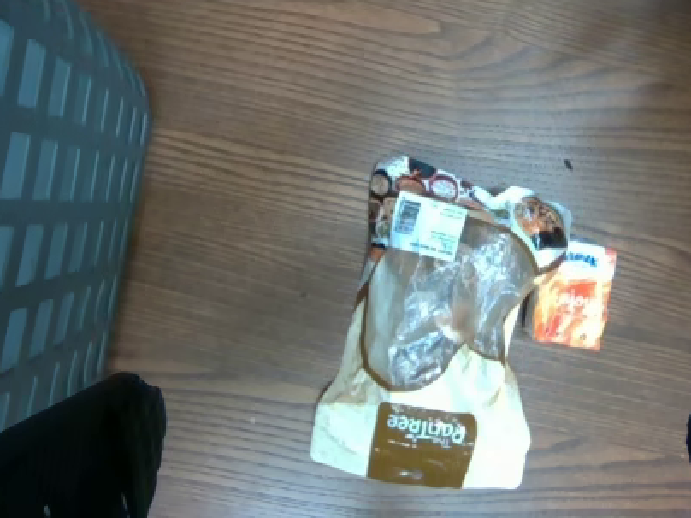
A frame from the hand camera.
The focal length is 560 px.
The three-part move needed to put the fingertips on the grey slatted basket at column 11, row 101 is 15.3 centimeters left, 1.9 centimeters up and 13.1 centimeters forward.
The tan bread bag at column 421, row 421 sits 37.4 centimeters from the camera.
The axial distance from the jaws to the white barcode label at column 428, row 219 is 26.7 centimeters.
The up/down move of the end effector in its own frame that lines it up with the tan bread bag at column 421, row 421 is 21.9 centimeters down.
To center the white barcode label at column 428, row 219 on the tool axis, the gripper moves 0.4 centimeters right and 9.9 centimeters down.
